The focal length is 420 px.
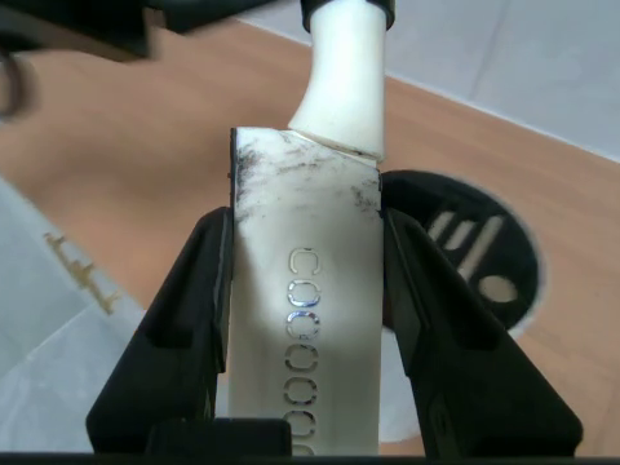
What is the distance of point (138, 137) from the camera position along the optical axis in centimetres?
70.0

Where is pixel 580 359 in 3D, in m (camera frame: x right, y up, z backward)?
(0.269, -0.127, -0.444)

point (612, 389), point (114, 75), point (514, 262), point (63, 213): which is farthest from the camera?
point (114, 75)

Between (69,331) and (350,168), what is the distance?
147.8cm

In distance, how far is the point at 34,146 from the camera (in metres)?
0.690

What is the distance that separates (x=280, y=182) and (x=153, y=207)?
487mm

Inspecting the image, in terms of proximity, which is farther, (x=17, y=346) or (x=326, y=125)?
(x=17, y=346)

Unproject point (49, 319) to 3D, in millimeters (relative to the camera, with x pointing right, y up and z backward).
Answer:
(-784, -264, -1216)

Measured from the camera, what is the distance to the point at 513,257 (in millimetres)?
299

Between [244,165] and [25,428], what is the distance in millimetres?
1415

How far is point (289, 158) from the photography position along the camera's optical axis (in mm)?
151

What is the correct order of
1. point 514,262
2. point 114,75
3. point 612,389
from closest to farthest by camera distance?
point 514,262 → point 612,389 → point 114,75

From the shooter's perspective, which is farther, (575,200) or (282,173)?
(575,200)

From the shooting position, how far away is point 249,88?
800 mm

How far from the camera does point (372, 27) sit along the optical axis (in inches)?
6.24

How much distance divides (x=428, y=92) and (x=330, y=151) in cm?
69.2

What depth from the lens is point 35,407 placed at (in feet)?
3.846

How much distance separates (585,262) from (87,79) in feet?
3.012

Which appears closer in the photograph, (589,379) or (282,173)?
(282,173)

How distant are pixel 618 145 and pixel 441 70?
0.281m

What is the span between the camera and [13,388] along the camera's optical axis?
1.196 m

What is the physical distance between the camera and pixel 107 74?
0.852m

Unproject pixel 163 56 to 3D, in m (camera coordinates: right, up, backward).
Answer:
(-0.320, 0.385, -0.900)
